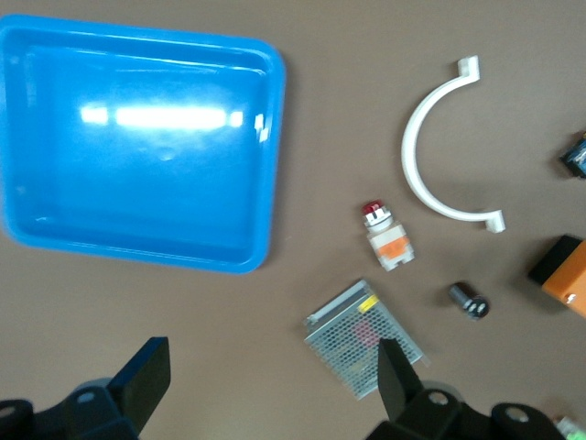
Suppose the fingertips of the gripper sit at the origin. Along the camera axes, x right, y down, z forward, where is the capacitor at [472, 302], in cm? (21.4, 2.8, 24.1)
